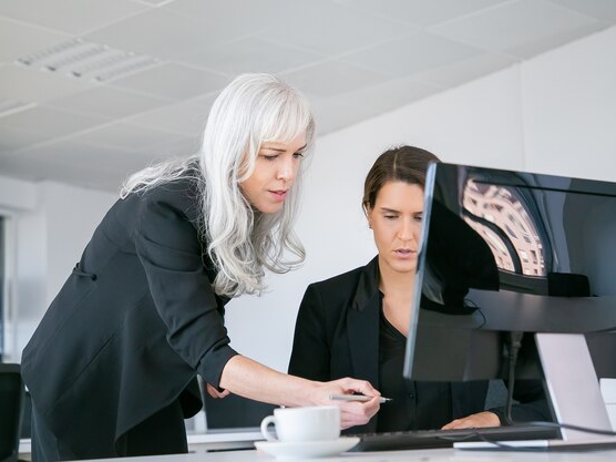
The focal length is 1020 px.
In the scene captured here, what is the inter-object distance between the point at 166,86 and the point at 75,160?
2138mm

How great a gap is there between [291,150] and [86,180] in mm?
7564

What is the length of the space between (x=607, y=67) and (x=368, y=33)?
1390 millimetres

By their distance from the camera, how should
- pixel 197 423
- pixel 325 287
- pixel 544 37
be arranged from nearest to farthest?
pixel 325 287, pixel 544 37, pixel 197 423

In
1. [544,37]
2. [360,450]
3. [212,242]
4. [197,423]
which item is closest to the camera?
[360,450]

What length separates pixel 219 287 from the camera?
5.71ft

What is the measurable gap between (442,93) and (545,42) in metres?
1.00

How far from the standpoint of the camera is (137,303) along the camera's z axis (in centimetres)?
178

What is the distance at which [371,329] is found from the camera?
2094 mm

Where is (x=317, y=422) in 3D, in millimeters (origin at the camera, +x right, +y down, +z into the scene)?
(12, 244, 1297)

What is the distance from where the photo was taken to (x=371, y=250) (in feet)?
23.8

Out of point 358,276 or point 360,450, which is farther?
point 358,276

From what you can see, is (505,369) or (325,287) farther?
(325,287)

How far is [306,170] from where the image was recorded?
2053 mm

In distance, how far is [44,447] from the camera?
1.86m

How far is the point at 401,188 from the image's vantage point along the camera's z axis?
2.20 m

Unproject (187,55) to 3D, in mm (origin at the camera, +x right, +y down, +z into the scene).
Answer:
(-692, -1008, 5855)

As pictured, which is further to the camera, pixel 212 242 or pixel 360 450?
pixel 212 242

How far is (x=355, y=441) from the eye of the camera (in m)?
1.34

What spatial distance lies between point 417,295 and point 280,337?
681 cm

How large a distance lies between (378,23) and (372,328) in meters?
3.64

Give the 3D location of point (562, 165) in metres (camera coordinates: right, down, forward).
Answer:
(1.50, -0.38, 6.01)

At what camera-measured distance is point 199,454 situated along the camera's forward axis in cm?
144
